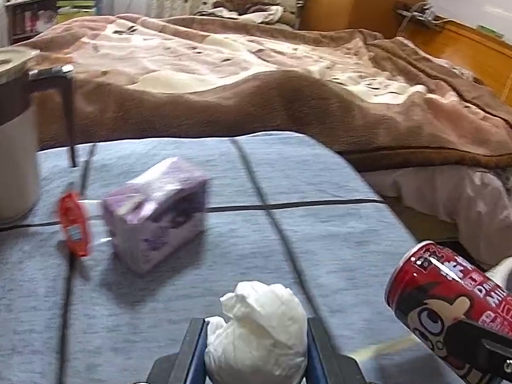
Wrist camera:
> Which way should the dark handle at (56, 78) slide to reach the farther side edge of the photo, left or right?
Right
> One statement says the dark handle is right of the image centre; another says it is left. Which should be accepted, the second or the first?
The second
